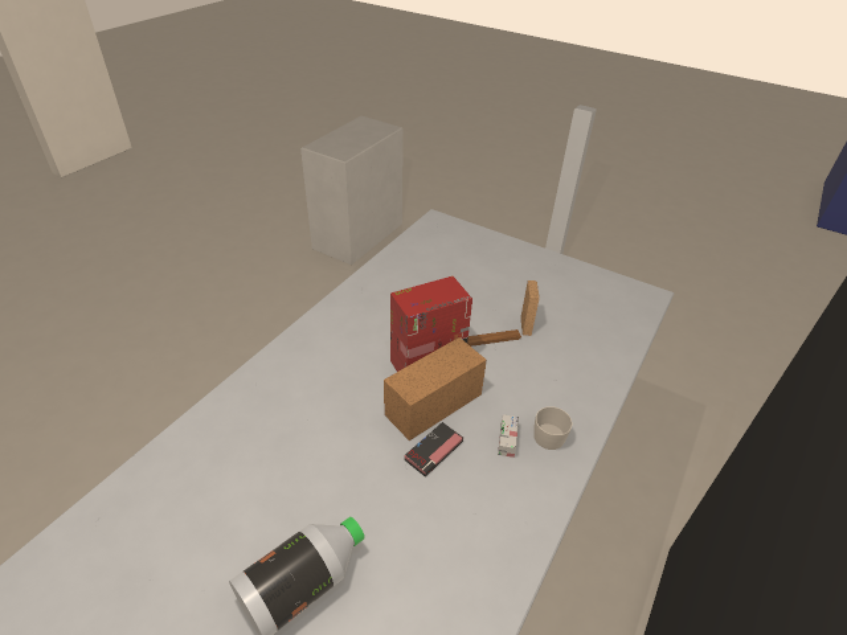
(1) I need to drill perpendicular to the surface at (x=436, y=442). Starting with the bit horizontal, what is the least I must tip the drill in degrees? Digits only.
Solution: 90
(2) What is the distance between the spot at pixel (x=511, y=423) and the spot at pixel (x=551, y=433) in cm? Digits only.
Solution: 6.2
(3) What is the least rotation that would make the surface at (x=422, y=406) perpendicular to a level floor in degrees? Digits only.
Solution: 1
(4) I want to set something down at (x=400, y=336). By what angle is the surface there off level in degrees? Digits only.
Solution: 90
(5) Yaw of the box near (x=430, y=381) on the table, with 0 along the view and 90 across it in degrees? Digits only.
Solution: 49
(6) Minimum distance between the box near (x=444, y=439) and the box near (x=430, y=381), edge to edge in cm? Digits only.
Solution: 0.8
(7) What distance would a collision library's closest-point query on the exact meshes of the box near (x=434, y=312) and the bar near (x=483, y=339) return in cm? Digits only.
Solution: 2.4
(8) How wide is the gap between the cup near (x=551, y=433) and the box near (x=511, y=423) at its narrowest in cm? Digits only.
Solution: 2.2
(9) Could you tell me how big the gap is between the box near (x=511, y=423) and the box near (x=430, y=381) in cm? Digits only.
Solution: 5.6
